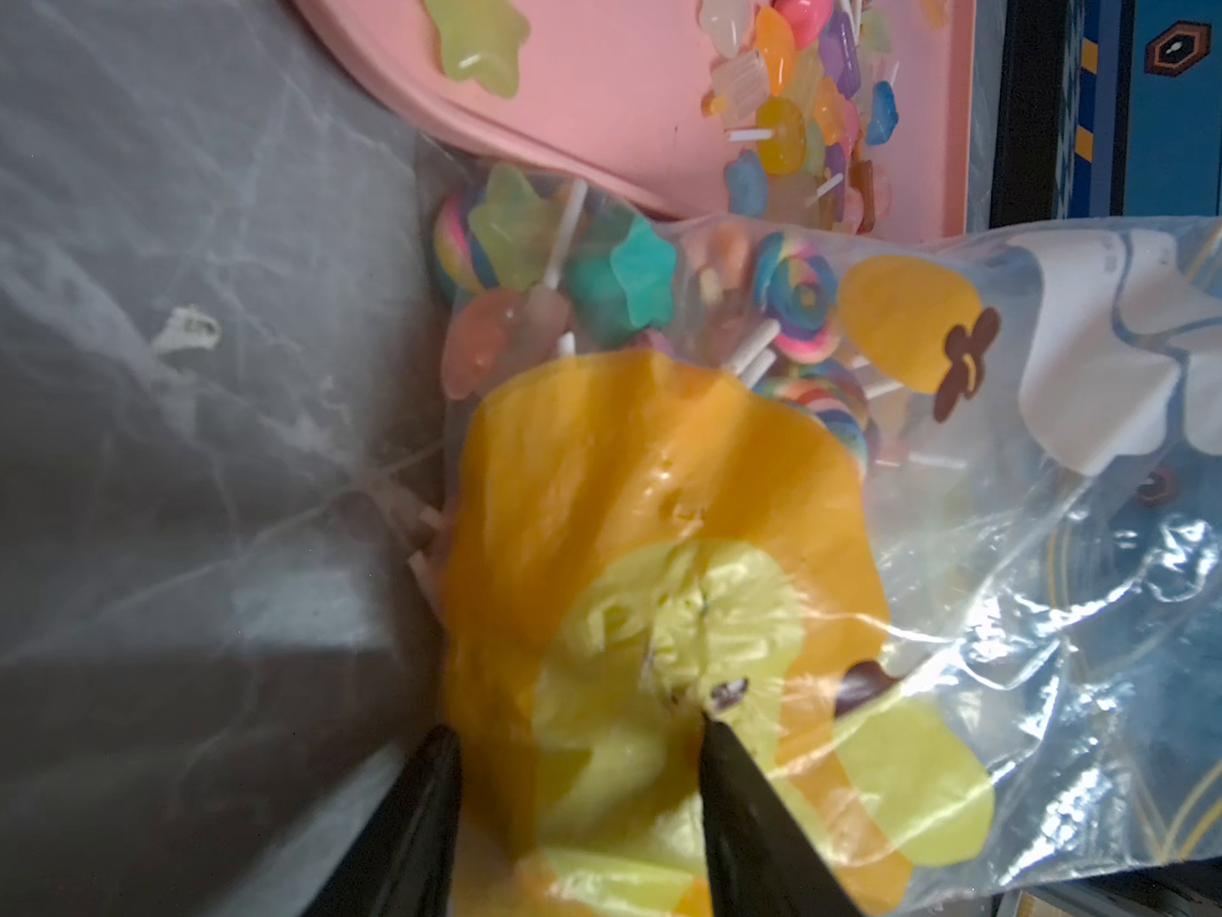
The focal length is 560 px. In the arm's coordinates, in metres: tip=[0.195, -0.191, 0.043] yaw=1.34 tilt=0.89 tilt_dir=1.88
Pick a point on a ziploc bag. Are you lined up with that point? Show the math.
Ziploc bag: pixel (907, 552)
Where the gripper would land if lowered vertically: (584, 753)
Gap right in the picture: about 0.045 m
Gap up in the picture: about 0.030 m
Picture right, in the arm's axes = (cos(yaw), sin(yaw)) = (cos(1.34), sin(1.34)) = (0.229, 0.973)
Picture up, in the arm's axes = (-sin(yaw), cos(yaw)) = (-0.973, 0.229)
Move = gap right * picture right + gap up * picture up = 0.045 * (0.229, 0.973) + 0.030 * (-0.973, 0.229) = (-0.019, 0.051) m
Target = tip + move = (0.195, -0.191) + (-0.019, 0.051) = (0.176, -0.140) m
Length of the move = sqrt((-0.019)^2 + 0.051^2) = 0.054 m
Lined up (within 0.02 m)? 0.054 >= 0.02, so no
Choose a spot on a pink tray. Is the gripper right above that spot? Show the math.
Pink tray: pixel (603, 118)
Where the gripper would land if lowered vertically: (584, 753)
Gap right in the picture: about 0.033 m
Gap up in the picture: about 0.118 m
Picture right, in the arm's axes = (cos(yaw), sin(yaw)) = (cos(1.34), sin(1.34)) = (0.229, 0.973)
Picture up, in the arm's axes = (-sin(yaw), cos(yaw)) = (-0.973, 0.229)
Move = gap right * picture right + gap up * picture up = 0.033 * (0.229, 0.973) + 0.118 * (-0.973, 0.229) = (-0.107, 0.059) m
Target = tip + move = (0.195, -0.191) + (-0.107, 0.059) = (0.088, -0.132) m
Length of the move = sqrt((-0.107)^2 + 0.059^2) = 0.122 m
Lined up (within 0.02 m)? 0.122 >= 0.02, so no
